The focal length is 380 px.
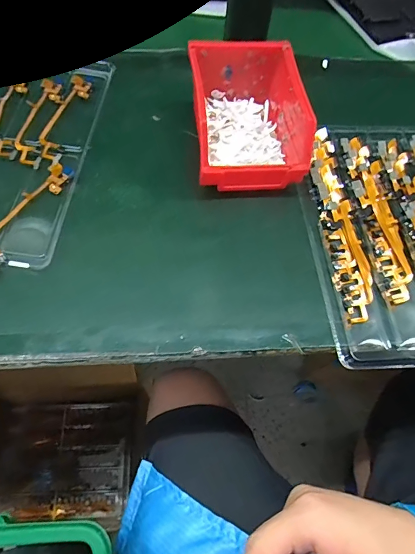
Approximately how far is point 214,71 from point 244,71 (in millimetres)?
35

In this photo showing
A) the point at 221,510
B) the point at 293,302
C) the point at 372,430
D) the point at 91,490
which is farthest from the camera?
the point at 91,490

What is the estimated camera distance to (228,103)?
437 mm

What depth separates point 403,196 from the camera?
39.1cm

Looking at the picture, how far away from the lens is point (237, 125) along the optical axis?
1.365 feet

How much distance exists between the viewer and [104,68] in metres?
0.45

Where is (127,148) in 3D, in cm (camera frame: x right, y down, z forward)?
(-8.6, -13.8, 40.5)

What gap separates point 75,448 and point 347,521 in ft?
2.36

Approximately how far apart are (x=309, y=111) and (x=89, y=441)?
76.7 cm

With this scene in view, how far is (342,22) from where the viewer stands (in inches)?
22.51

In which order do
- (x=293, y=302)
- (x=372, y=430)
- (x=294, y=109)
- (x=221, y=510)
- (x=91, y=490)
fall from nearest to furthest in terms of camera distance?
(x=293, y=302), (x=294, y=109), (x=221, y=510), (x=372, y=430), (x=91, y=490)

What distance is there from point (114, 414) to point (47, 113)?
0.63 meters

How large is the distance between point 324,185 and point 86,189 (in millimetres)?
240

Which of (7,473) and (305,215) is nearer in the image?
(305,215)

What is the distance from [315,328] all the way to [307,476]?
801mm

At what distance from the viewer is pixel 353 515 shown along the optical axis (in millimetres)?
223

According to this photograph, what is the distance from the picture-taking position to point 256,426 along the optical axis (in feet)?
3.23

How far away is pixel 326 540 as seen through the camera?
217mm

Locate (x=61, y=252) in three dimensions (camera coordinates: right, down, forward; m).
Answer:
(-0.131, -0.022, 0.337)

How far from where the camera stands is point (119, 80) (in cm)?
44.5

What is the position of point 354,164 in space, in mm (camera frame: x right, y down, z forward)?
(158, -122, 405)

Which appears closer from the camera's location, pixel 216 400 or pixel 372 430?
pixel 216 400

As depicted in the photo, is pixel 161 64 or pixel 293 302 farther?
pixel 161 64
